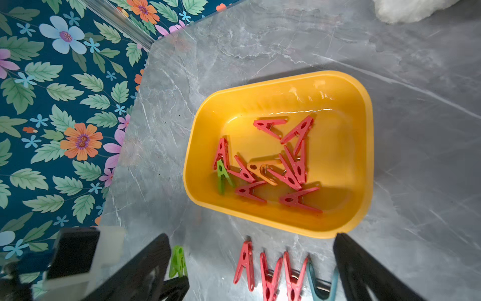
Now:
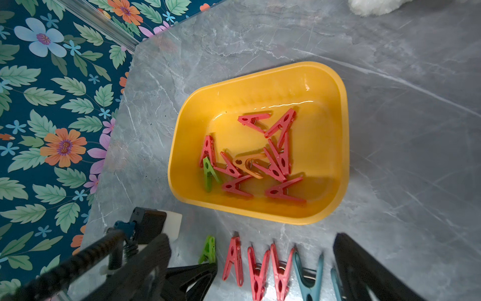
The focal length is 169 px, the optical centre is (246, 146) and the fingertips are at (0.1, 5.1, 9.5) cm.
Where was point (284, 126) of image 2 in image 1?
[301, 133]
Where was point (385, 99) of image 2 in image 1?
[410, 111]
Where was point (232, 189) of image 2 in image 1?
[245, 194]
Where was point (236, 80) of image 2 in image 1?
[254, 85]
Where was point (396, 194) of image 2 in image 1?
[419, 211]
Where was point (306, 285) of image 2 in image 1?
[319, 296]
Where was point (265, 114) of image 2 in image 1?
[282, 120]
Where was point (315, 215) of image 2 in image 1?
[332, 230]
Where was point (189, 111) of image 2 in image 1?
[205, 113]
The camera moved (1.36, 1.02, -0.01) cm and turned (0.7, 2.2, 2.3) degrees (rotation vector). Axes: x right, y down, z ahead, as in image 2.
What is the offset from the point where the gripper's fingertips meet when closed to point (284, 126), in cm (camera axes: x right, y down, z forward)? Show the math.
In image 1: (301, 133)
Lens distortion: small
Without the rotation = (301, 133) rotated by (-0.7, -2.2, -2.3) degrees = (293, 133)
Shift in x = 293 − 284 = 9 px, too small to triangulate
Depth ≈ 24.6 cm
Right of the camera = (x − centre x) × depth ÷ focal length = (284 − 246) × 24.6 ÷ 169 = 5.5 cm
Down from the camera = (y − centre y) × depth ÷ focal length = (126 − 146) × 24.6 ÷ 169 = -2.9 cm
From the fingertips = (right, down, depth) − fingertips = (5.5, -2.9, 24.6) − (0.1, 5.1, 9.5) = (5.4, -8.0, 15.1) cm
Would closing now pinch that exact spot? no
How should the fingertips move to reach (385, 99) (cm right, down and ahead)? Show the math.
In image 1: (410, 111)
Lens distortion: small
Without the rotation = (410, 111) rotated by (-0.7, -2.2, -2.3) degrees = (396, 108)
Shift in x = 396 − 385 = 11 px
Pixels from centre = 396 − 246 = 150 px
Depth = (focal length × move right − pixels from centre × move ahead) ÷ shift = (169 × 1.36 − 150 × (-0.01)) ÷ 11 = (229.84 − (-1.5)) ÷ 11 = 231.34 ÷ 11 = 21.0 cm
Right of the camera ≈ 17.2 cm
Down from the camera ≈ -5.6 cm
From the fingertips = (right, down, depth) − fingertips = (17.2, -5.6, 21.0) − (0.1, 5.1, 9.5) = (17.1, -10.7, 11.5) cm
Would closing now pinch that exact spot? no
